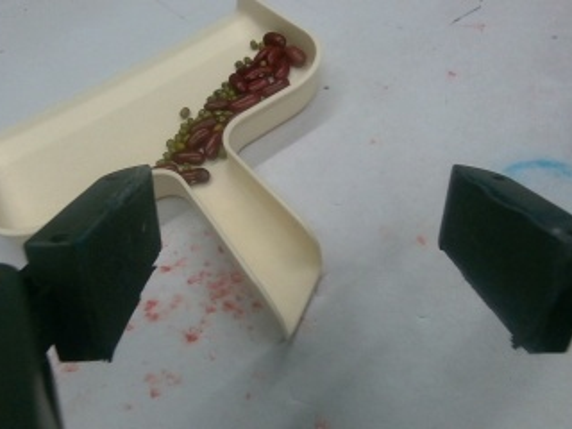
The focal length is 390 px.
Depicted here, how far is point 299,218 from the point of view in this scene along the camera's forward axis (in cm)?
16.0

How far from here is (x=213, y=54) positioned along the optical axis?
9.13 inches

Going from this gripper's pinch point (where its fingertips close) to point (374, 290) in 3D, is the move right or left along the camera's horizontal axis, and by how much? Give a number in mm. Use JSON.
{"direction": "right", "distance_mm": 29}

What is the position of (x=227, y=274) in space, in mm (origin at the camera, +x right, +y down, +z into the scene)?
(-23, 24, 154)

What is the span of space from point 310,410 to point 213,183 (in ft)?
0.339

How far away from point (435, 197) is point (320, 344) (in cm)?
7.7

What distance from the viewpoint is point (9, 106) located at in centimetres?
22.8

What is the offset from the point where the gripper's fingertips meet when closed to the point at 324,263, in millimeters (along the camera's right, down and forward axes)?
(12, 24, 44)

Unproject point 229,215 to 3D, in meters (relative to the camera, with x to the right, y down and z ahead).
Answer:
(-0.024, 0.000, 0.168)

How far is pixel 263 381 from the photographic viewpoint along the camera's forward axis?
0.131 meters

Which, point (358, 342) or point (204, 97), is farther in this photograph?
point (204, 97)

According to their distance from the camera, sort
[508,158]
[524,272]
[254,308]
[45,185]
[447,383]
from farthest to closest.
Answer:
[45,185] > [508,158] > [254,308] > [447,383] > [524,272]

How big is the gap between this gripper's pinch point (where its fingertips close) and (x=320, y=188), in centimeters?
6.4

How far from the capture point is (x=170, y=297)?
0.152 m

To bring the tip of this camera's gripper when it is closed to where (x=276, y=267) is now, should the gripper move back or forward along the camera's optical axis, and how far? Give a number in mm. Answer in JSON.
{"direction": "forward", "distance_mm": 45}

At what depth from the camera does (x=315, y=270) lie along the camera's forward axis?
150mm

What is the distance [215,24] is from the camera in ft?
0.805

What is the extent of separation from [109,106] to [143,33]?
0.224 feet

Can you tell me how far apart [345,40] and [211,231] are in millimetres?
140

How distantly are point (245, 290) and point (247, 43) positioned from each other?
157mm

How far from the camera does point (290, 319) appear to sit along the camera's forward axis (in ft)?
0.464

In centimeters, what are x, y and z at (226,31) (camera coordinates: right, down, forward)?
(-3.8, -11.6, 24.3)

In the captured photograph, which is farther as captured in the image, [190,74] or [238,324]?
[190,74]

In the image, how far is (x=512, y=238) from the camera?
8.2 cm

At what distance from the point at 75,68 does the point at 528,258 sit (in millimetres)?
263

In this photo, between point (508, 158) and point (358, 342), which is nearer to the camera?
point (358, 342)

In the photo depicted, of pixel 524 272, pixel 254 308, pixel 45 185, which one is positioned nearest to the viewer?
pixel 524 272
